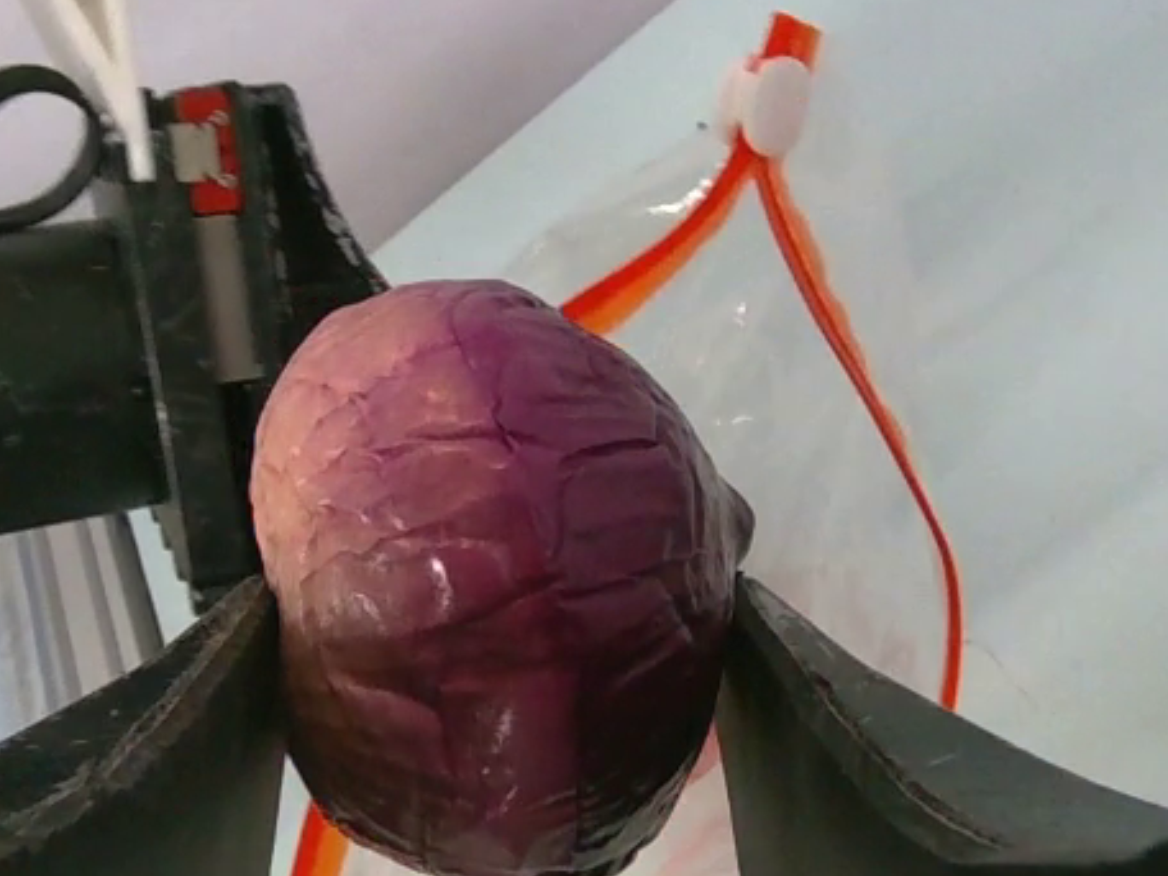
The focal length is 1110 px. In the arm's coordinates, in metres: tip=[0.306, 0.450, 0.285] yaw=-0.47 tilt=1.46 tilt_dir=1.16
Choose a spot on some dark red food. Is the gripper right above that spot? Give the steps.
Dark red food: pixel (498, 516)
Where the gripper would land: (507, 597)
Error right in the image ≈ 0.018 m
Error up in the image ≈ -0.009 m, ignoring height (the point only appears above the landing spot because of the viewpoint)
Image right, in the arm's axes = (cos(yaw), sin(yaw)) = (cos(-0.47), sin(-0.47)) = (0.892, -0.453)
Image up, in the arm's axes = (-sin(yaw), cos(yaw)) = (0.453, 0.892)
Move = error right · image right + error up · image up = 0.018 · (0.892, -0.453) + (-0.009) · (0.453, 0.892) = (0.012, -0.016) m
Goal = tip + move = (0.306, 0.450) + (0.012, -0.016) = (0.318, 0.434) m
Length of the move = √(0.012² + (-0.016)²) = 0.02000 m
Lined up (within 0.02 m)? 0.02000 ≥ 0.02, so no
